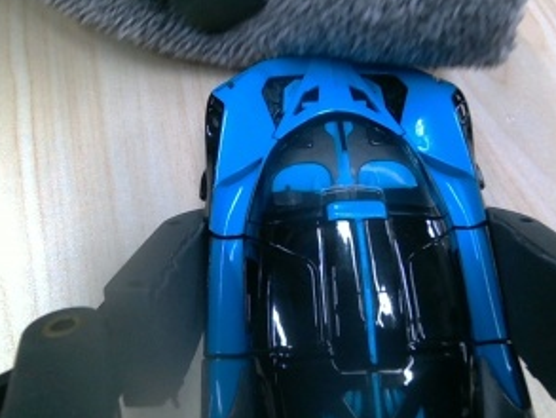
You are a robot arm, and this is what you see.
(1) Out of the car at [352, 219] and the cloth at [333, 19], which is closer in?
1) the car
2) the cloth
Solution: 1)
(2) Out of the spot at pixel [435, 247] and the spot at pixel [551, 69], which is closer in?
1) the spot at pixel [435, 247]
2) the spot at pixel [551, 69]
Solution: 1)
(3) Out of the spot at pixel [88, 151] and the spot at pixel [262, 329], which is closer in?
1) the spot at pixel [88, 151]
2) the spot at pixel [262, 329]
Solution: 2)
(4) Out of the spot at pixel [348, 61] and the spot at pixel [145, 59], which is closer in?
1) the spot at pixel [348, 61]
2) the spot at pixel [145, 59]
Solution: 1)
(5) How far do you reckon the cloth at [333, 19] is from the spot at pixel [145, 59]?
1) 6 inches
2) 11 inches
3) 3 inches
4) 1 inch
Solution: 3)
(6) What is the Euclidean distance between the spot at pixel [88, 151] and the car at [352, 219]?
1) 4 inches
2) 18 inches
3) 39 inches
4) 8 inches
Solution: 1)
